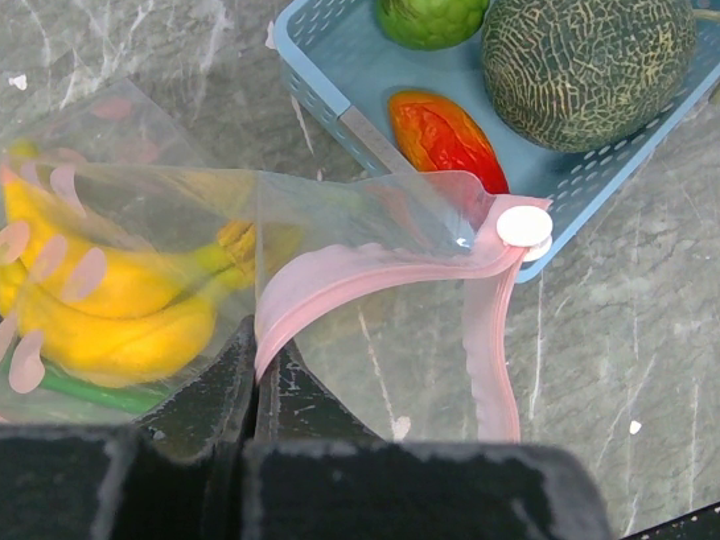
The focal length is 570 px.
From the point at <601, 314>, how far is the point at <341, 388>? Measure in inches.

~7.9 in

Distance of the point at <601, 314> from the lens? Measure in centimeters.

~44.5 cm

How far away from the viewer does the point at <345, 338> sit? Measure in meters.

~0.402 m

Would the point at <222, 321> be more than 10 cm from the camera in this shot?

yes

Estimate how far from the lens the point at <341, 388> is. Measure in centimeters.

~40.0 cm

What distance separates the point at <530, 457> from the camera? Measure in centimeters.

~3.5 cm

